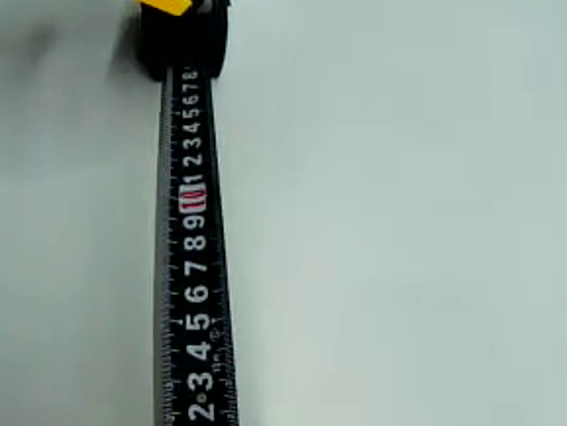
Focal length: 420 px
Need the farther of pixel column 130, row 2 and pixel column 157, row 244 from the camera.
Pixel column 130, row 2
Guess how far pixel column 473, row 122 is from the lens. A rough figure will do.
23 centimeters
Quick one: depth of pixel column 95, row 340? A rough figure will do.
13 centimeters
